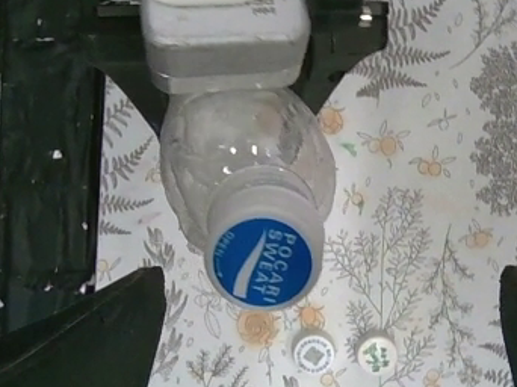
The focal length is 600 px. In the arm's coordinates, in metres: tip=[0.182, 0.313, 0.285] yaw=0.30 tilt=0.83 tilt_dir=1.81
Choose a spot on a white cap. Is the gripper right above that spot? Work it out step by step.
White cap: pixel (266, 235)
Where the gripper would land: (330, 280)
Offset right in the picture ≈ -0.016 m
Offset up in the picture ≈ 0.011 m
Picture right, in the arm's axes = (cos(yaw), sin(yaw)) = (cos(0.30), sin(0.30)) = (0.955, 0.296)
Picture up, in the arm's axes = (-sin(yaw), cos(yaw)) = (-0.296, 0.955)
Move = offset right × picture right + offset up × picture up = -0.016 × (0.955, 0.296) + 0.011 × (-0.296, 0.955) = (-0.019, 0.006) m
Goal = tip + move = (0.182, 0.313) + (-0.019, 0.006) = (0.163, 0.319) m
Length of the move = √((-0.019)² + 0.006²) = 0.01992 m
Lined up (within 0.02 m)? 0.01992 < 0.02, so yes
